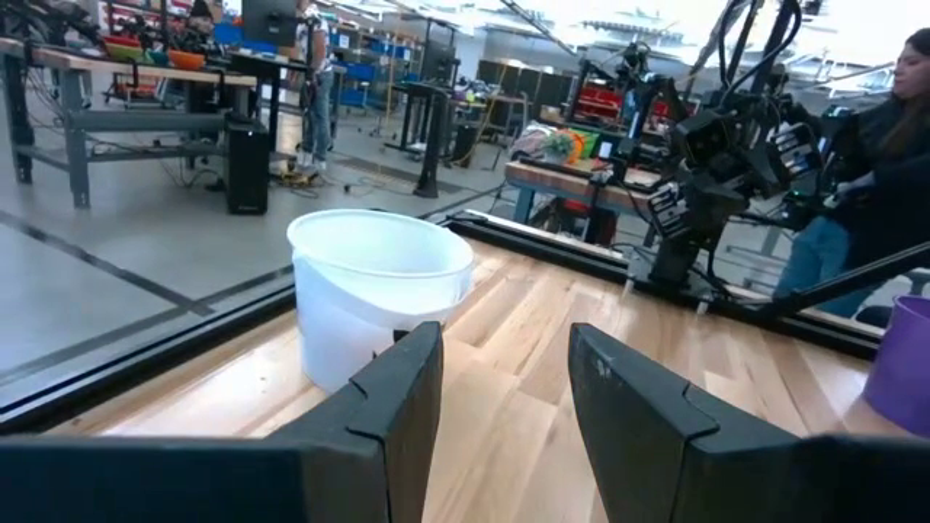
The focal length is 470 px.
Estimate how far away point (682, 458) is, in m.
0.062
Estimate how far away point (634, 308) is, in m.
0.660
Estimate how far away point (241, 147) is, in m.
3.191
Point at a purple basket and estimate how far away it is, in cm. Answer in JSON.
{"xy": [895, 392], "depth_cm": 49.1}
